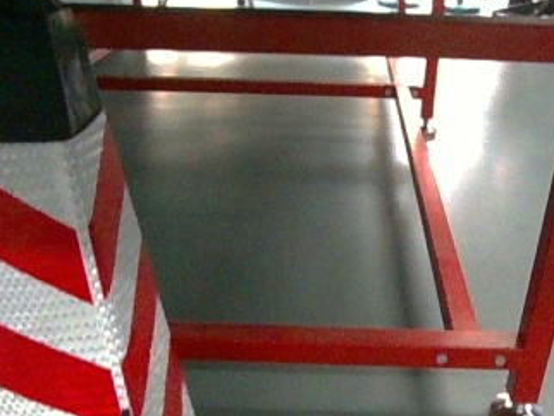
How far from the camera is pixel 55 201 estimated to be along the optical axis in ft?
1.818

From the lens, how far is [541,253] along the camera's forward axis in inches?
33.53

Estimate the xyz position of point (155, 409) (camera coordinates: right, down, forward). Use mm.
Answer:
(-119, 198, 669)

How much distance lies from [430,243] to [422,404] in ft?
1.008

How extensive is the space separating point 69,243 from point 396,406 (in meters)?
0.613

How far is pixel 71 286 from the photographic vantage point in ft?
1.883

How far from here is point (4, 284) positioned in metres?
0.574

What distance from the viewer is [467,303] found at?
1.002 m

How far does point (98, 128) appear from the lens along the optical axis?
0.616 meters

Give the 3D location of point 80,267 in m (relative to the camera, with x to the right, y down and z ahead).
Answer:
(-0.158, 0.049, 0.569)

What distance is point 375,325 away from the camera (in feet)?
3.874

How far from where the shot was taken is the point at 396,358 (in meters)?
0.903

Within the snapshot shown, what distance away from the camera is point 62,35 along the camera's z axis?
55.6 centimetres

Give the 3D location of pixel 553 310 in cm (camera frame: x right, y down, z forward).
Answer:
(35.8, 13.2, 86.3)

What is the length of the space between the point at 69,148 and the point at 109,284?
11.7cm
